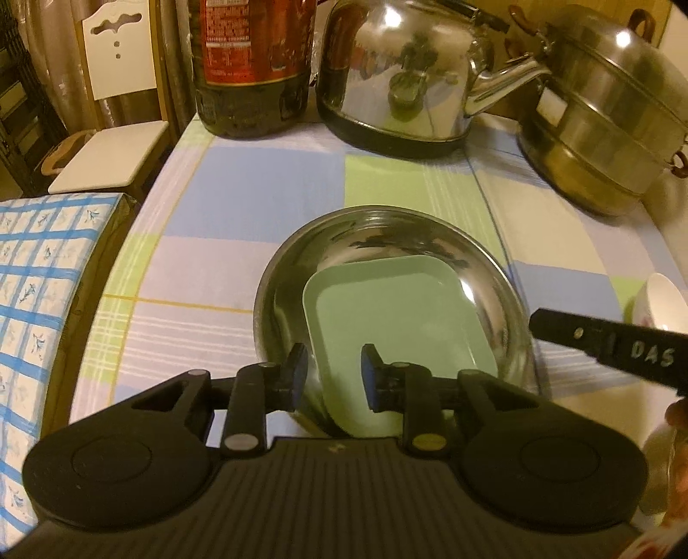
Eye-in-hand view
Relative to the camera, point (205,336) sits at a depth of two hundred thirty-one millimetres.
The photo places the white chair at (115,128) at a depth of nine hundred ninety-one millimetres.
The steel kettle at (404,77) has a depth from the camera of three hundred thirteen millimetres.
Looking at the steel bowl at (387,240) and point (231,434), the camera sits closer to point (231,434).
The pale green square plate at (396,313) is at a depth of two hundred fifty-eight millimetres.
